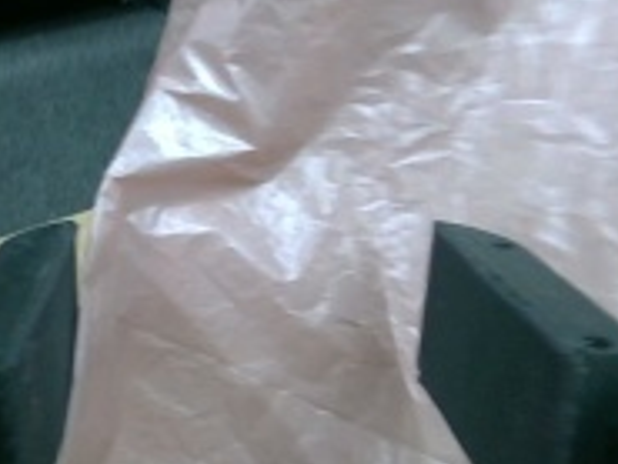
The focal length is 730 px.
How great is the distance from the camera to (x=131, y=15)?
5.664 ft

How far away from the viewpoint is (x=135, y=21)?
170.9 cm

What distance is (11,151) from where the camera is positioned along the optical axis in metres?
1.378

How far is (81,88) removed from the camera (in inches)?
60.25

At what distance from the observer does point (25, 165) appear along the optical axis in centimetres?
136.3
